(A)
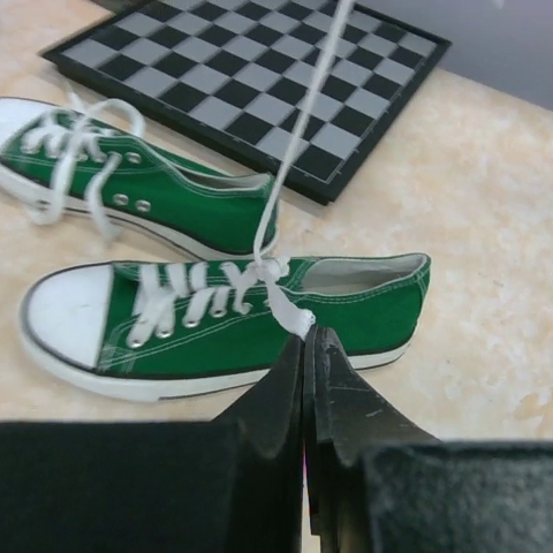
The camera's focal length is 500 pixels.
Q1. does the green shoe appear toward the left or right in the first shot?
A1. left

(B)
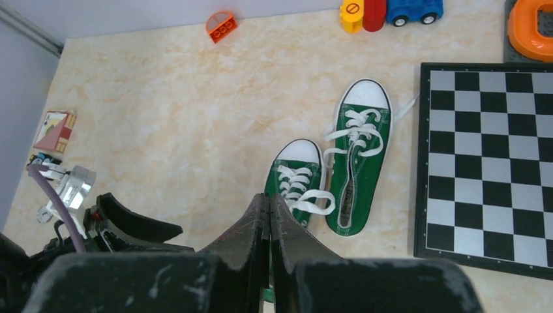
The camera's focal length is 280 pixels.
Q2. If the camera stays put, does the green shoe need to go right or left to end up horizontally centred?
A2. left

